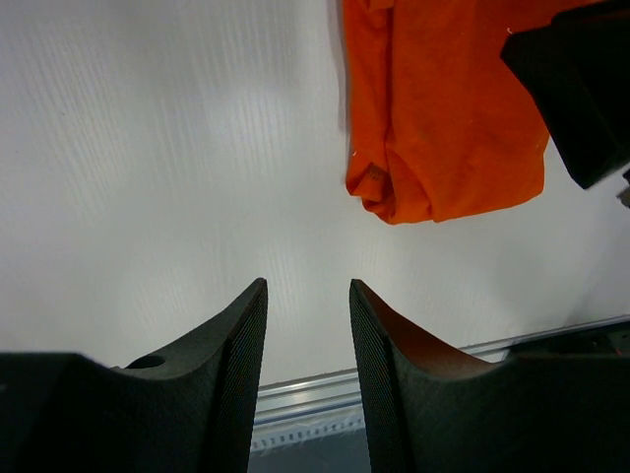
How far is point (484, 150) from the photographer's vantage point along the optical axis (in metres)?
0.241

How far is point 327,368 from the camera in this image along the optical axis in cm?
40.6

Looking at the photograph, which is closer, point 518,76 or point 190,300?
point 518,76

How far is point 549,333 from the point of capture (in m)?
0.454

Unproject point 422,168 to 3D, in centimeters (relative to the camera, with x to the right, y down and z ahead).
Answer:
(6.5, -4.2, 23.5)

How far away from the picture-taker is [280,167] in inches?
9.98

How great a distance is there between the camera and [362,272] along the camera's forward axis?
328 millimetres

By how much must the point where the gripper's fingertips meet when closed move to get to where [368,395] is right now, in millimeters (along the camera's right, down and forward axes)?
(17, 24, -46)

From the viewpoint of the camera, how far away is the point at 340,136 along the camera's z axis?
248 millimetres

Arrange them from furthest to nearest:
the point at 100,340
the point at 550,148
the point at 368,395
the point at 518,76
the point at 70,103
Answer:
the point at 100,340, the point at 550,148, the point at 70,103, the point at 518,76, the point at 368,395

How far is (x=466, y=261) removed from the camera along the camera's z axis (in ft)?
1.136

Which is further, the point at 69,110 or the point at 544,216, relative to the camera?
the point at 544,216

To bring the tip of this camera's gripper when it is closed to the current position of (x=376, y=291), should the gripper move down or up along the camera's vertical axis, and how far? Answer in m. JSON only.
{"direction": "down", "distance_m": 0.029}

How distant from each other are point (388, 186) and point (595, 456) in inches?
9.23

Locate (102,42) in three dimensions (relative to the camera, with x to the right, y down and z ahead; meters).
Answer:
(-0.107, -0.098, 0.192)

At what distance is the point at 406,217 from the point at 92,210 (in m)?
0.203

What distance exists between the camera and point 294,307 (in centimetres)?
33.9

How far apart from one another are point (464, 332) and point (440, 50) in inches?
12.16

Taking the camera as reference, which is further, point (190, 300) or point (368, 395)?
point (190, 300)

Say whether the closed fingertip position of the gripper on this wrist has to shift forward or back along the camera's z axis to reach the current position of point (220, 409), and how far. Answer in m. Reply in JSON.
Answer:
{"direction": "back", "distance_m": 0.079}

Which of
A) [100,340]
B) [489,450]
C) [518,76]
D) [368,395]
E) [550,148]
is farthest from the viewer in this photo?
[100,340]

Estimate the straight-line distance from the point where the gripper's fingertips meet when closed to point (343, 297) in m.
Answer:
0.198

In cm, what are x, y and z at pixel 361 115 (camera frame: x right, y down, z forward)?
(2.7, -7.2, 22.5)

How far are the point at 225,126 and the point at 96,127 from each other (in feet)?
0.234

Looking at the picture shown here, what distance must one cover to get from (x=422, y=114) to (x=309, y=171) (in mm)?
81

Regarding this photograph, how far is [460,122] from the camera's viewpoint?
228mm

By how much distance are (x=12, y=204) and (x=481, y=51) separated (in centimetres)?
28.6
